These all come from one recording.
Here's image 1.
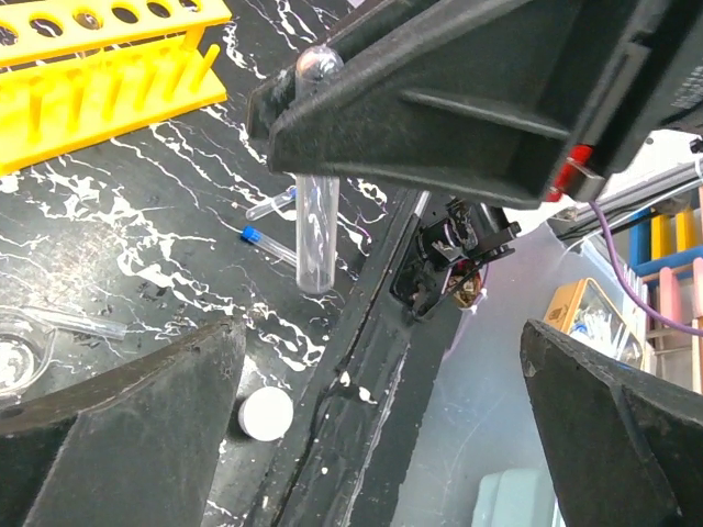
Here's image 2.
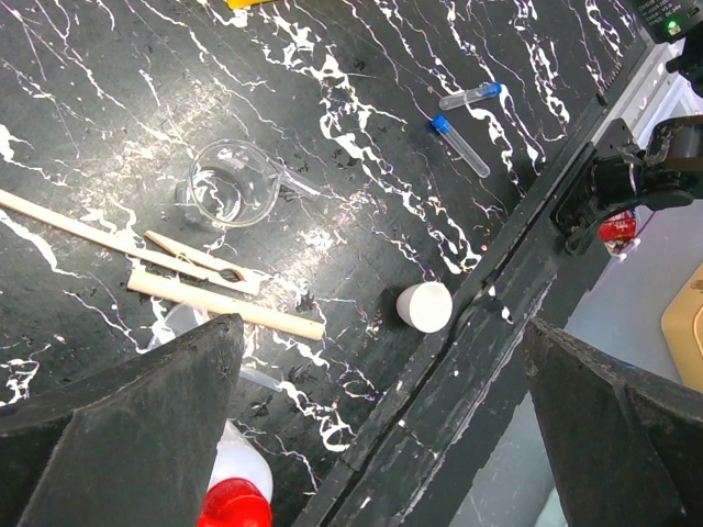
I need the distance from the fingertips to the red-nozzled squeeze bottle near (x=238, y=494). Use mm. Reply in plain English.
roughly 155 millimetres
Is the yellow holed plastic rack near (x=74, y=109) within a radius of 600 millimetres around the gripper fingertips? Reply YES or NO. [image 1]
YES.
